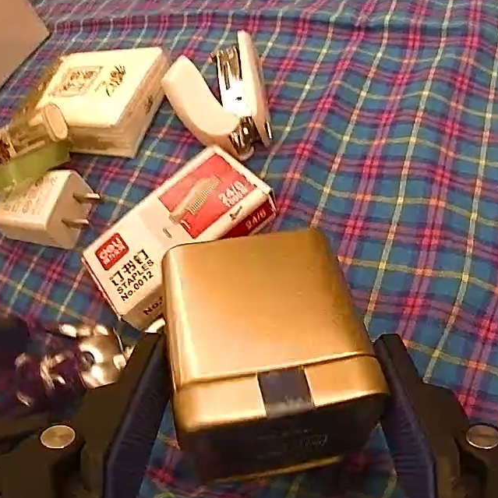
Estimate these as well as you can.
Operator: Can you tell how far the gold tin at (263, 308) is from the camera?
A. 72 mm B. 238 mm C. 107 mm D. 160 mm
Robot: C.
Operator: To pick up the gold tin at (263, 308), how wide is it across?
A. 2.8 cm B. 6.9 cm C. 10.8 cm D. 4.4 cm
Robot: D.
